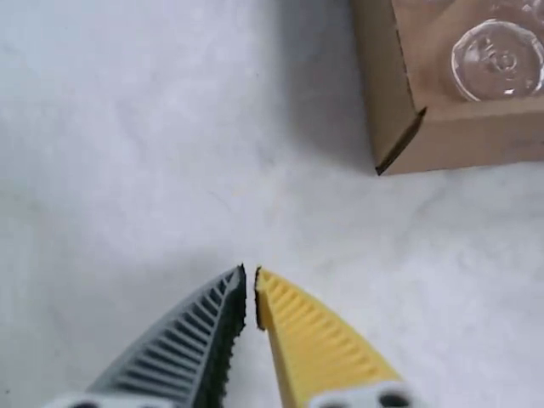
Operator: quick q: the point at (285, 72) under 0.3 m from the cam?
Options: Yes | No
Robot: Yes
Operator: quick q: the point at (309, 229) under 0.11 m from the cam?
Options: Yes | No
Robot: No
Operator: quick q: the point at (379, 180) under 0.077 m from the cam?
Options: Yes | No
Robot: No
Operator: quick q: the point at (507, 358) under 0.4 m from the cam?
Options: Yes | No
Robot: Yes
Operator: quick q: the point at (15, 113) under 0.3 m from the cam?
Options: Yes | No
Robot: Yes
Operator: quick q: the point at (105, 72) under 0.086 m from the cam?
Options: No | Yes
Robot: No
